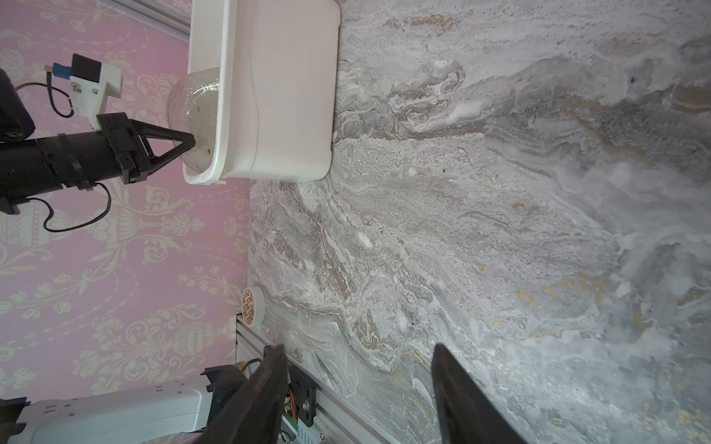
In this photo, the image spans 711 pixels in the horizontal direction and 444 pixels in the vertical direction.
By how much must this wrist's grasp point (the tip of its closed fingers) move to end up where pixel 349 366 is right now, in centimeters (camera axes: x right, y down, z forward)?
(-0.9, 15.9, 28.0)

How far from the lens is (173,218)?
0.639 m

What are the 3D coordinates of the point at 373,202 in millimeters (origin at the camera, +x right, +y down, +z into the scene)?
(25, -21, 351)

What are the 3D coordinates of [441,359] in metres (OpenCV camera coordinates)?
(0.031, 0.047, 0.089)

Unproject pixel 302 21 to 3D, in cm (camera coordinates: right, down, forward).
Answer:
(-7.7, -26.5, 36.1)

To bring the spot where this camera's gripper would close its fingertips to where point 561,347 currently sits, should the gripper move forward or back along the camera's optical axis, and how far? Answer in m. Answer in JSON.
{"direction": "forward", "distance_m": 0.102}

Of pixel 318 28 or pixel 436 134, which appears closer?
pixel 436 134

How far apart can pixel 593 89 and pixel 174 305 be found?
0.844 m

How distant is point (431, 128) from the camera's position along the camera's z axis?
0.286m

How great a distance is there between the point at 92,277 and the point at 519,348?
30.92 inches

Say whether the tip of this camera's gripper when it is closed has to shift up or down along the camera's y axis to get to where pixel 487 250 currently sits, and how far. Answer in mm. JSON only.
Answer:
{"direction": "up", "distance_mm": 21}

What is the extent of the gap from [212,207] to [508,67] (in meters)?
0.725

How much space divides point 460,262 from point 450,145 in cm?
11.7

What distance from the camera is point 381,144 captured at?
13.50 inches

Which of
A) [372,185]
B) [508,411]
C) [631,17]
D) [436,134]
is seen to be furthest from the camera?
[372,185]

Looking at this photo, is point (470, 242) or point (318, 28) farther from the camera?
point (318, 28)

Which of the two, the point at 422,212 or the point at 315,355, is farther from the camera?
the point at 315,355

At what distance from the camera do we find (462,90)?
26.2 centimetres

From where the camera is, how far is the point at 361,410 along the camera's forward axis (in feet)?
1.160

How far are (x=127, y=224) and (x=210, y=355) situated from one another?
0.384 meters

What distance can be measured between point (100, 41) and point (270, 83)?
1.784 ft

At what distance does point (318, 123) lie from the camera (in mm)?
395

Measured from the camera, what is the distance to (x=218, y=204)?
2.326 feet

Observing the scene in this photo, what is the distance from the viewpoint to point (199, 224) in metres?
0.678

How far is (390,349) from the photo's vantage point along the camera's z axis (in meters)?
0.320

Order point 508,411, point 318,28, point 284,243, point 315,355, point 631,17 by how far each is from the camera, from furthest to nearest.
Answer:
point 284,243 → point 315,355 → point 318,28 → point 508,411 → point 631,17

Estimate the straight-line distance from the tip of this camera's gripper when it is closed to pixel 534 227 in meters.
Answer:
0.198
